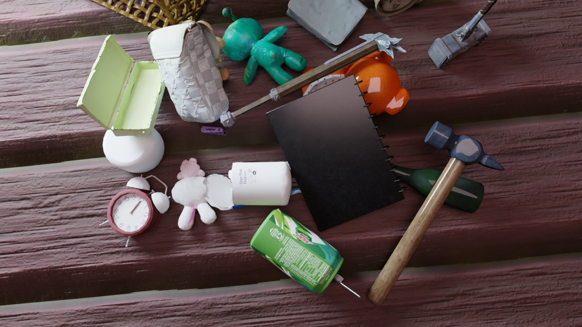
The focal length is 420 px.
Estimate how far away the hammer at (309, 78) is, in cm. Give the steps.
Edges: (220, 115), (401, 39)
True size across the line of sight: about 33.7 cm
Size in pixels = sqrt((401 - 220)^2 + (115 - 39)^2) = 196 px
Distance = focal length * true size / size in pixels = 420 * 33.7 / 196 = 72.2 cm
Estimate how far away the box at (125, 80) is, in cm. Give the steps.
Edges: (151, 60), (116, 136)
True size across the line of sight: about 14.7 cm
Size in pixels = sqrt((151 - 116)^2 + (136 - 60)^2) = 84 px
Distance = focal length * true size / size in pixels = 420 * 14.7 / 84 = 73.5 cm
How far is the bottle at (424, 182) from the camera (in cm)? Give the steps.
Edges: (392, 169), (482, 199)
True size across the line of sight: about 16.7 cm
Size in pixels = sqrt((482 - 392)^2 + (199 - 169)^2) = 95 px
Distance = focal length * true size / size in pixels = 420 * 16.7 / 95 = 73.8 cm
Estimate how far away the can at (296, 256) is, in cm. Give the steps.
Edges: (260, 225), (333, 278)
True size across the line of sight: about 15.3 cm
Size in pixels = sqrt((333 - 260)^2 + (278 - 225)^2) = 90 px
Distance = focal length * true size / size in pixels = 420 * 15.3 / 90 = 71.4 cm
